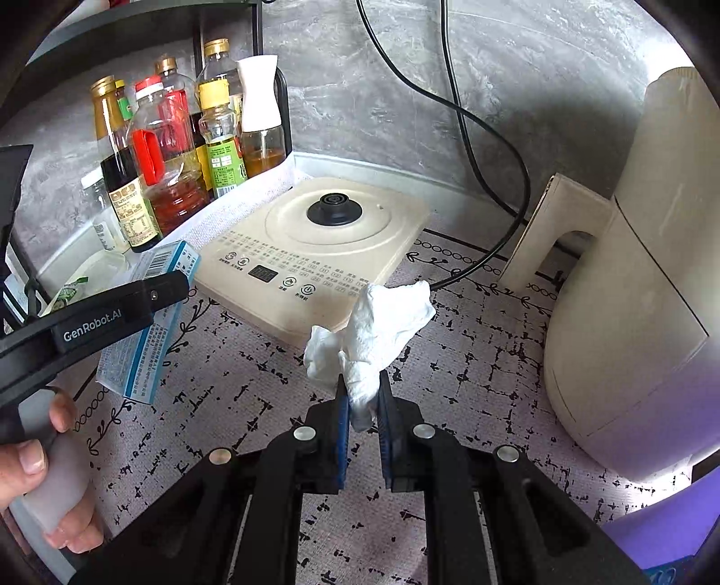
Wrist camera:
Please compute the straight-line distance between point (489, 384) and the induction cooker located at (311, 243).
18.9 cm
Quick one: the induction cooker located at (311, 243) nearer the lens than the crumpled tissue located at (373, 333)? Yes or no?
no
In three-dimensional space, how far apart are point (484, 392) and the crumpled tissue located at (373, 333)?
11.8 cm
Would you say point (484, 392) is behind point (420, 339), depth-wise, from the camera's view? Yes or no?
no
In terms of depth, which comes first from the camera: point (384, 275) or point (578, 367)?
point (578, 367)
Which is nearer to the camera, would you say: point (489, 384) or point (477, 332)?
point (489, 384)
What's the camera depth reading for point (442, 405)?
17.2 cm
